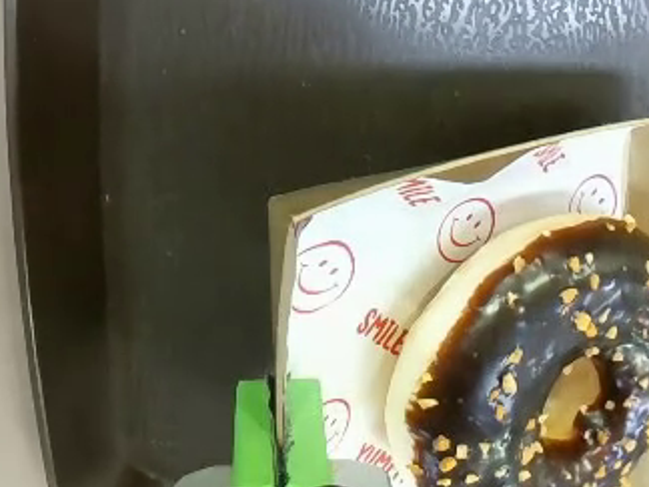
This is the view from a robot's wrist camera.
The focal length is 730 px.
Determine whether the spot at (x=309, y=475) or the spot at (x=547, y=99) is closer to the camera.
spot at (x=309, y=475)
Determine whether the spot at (x=329, y=71) or the spot at (x=149, y=429) is closer to the camera.
spot at (x=329, y=71)
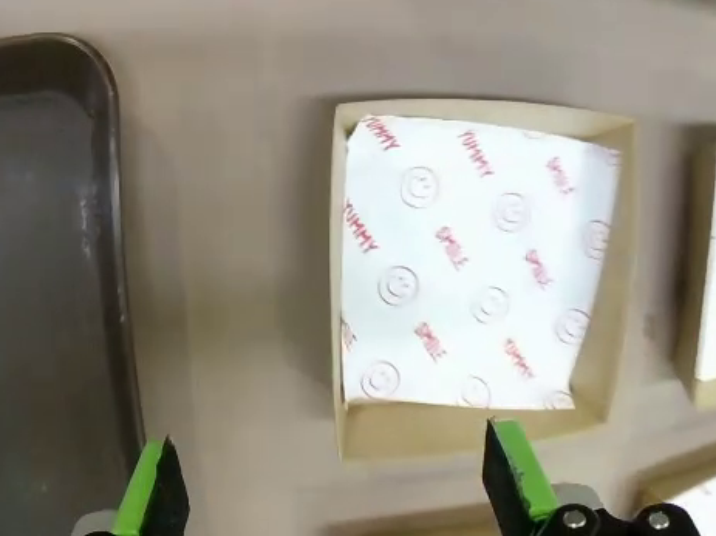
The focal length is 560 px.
Determine whether the spot at (x=452, y=332) or the spot at (x=160, y=206) is closer to the camera.
spot at (x=160, y=206)
Determine whether the spot at (x=59, y=329) or the spot at (x=257, y=498) is closer to the camera.
spot at (x=59, y=329)
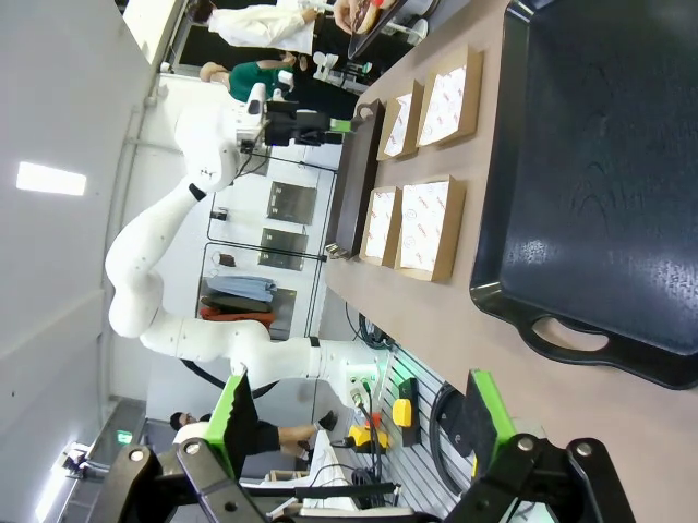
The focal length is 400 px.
Determine whether the spot at (x=666, y=314) or the spot at (x=94, y=294) is closer to the camera.
spot at (x=666, y=314)
Determine whether the spot at (x=473, y=219) or the spot at (x=305, y=306) is closer to the camera.
spot at (x=473, y=219)
